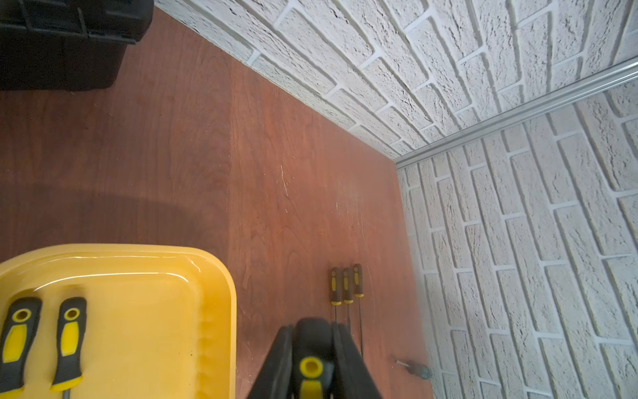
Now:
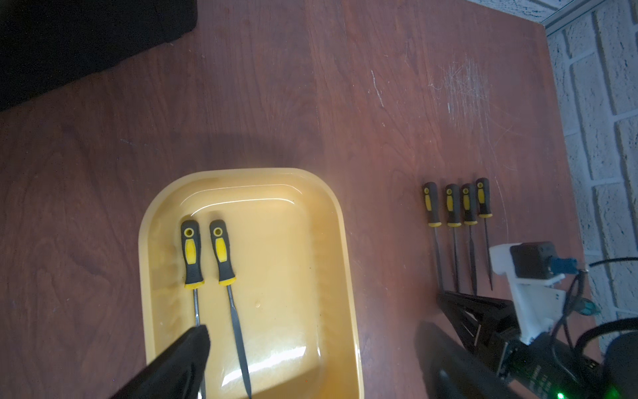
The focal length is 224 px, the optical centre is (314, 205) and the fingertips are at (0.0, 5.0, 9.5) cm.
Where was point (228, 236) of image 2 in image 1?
[86, 319]
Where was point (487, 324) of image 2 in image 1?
out of view
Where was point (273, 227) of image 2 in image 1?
[154, 306]
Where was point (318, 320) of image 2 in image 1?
out of view
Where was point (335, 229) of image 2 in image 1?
[227, 313]
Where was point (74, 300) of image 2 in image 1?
out of view
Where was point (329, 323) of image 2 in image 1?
out of view
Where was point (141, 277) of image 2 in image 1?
out of view
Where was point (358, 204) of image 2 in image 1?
[255, 281]
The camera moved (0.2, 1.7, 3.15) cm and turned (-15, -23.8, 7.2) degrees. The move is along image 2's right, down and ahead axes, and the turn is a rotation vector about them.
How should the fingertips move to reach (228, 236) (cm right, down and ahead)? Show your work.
Match in image 1: (86, 319)
Lens distortion: small, but non-square pixels can throw off triangulation
Estimated depth ≈ 24.1 cm
Right of the camera ≈ -9.2 cm
Down from the camera ≈ 3.1 cm
From the fingertips = (right, down, depth) - fingertips = (-9.2, 3.1, 24.1) - (0.0, 5.0, 9.5) = (-9.2, -1.9, 14.6) cm
If I closed now, would that point be between the fingertips? no
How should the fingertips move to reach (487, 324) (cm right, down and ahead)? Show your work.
Match in image 1: out of view, so can't triangulate
Estimated depth ≈ 24.3 cm
Right of the camera ≈ 18.9 cm
Down from the camera ≈ 12.1 cm
From the fingertips = (right, down, depth) - fingertips = (18.9, 12.1, 24.3) - (0.0, 5.0, 9.5) = (18.9, 7.1, 14.8) cm
If I closed now, would that point be between the fingertips? no
